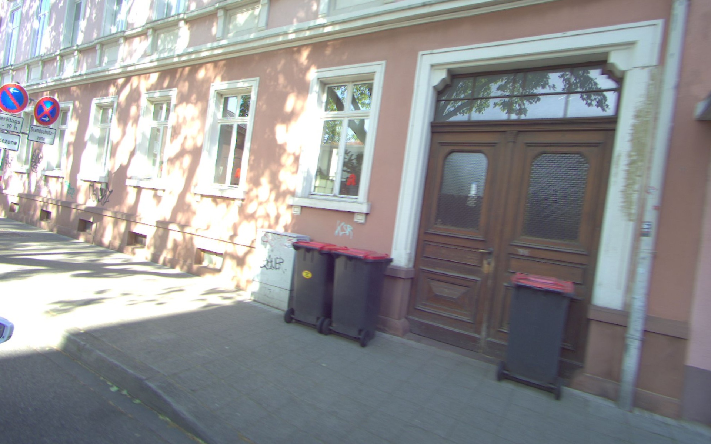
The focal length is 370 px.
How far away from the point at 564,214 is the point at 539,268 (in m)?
0.65

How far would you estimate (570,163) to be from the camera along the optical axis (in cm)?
415

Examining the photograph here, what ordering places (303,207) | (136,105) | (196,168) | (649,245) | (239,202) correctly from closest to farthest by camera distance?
1. (649,245)
2. (303,207)
3. (239,202)
4. (196,168)
5. (136,105)

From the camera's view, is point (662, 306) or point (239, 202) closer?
point (662, 306)

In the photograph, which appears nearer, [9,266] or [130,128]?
[9,266]

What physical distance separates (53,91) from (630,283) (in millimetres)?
14866

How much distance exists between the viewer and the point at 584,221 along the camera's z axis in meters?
4.00

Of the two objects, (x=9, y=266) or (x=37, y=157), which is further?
(x=37, y=157)

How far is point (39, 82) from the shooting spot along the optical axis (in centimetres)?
1172

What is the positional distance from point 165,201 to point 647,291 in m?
8.11

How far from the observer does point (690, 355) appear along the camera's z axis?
3.30 meters

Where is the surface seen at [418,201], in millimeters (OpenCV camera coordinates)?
(816, -396, 4862)

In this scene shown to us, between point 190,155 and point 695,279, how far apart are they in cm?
786

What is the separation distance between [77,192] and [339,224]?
858 cm

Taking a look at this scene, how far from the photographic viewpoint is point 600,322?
12.0 feet

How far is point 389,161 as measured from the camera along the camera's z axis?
16.6 feet

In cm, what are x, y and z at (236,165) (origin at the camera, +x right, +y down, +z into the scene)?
(-264, -140, 800)

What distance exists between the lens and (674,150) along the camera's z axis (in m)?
3.49

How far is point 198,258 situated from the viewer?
7054 millimetres

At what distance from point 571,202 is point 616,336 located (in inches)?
55.5

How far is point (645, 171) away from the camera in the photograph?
3.60m

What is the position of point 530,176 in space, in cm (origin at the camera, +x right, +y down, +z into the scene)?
(207, -63, 434)

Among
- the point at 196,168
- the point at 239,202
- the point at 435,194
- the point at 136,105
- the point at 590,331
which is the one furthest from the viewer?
the point at 136,105
